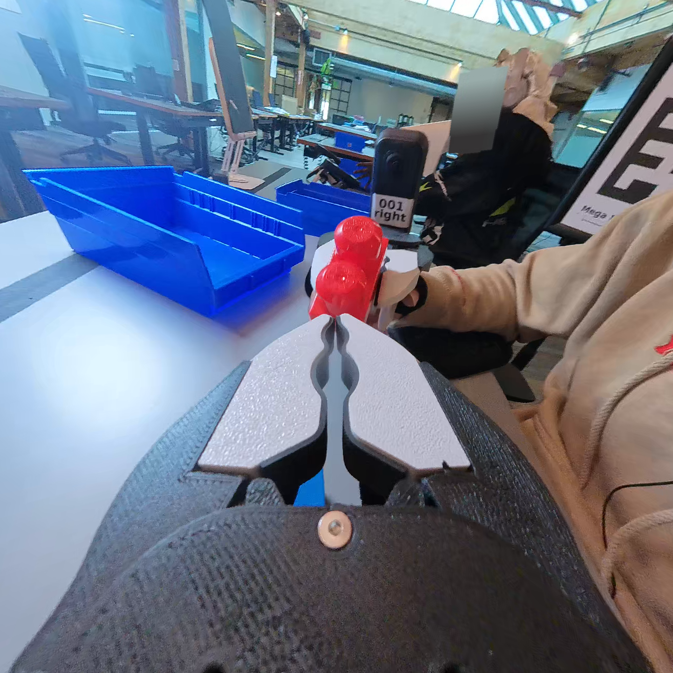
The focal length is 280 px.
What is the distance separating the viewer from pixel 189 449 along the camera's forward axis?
6.7 centimetres

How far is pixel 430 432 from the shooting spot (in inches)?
2.85

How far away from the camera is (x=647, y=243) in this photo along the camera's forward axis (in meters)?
0.27

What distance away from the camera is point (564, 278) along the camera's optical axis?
347 millimetres

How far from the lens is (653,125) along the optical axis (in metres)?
0.49

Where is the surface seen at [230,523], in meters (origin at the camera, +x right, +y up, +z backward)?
(-0.019, -0.033, -0.050)

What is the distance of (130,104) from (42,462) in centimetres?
350.6

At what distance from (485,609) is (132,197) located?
2.047ft

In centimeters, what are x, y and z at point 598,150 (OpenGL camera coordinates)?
(50.1, 35.6, -54.0)

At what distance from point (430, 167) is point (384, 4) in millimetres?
6608

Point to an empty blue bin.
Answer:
(175, 233)

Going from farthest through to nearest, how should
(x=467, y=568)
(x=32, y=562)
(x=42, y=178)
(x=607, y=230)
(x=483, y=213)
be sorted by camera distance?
1. (x=483, y=213)
2. (x=42, y=178)
3. (x=607, y=230)
4. (x=32, y=562)
5. (x=467, y=568)

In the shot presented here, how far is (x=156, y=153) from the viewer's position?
156.28 inches

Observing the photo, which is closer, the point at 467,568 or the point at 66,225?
the point at 467,568

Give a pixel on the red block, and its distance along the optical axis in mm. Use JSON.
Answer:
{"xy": [346, 277], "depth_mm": 147}

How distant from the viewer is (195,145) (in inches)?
137.06

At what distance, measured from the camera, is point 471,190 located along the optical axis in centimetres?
100.8

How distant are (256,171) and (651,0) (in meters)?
6.62

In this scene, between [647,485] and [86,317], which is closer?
[647,485]
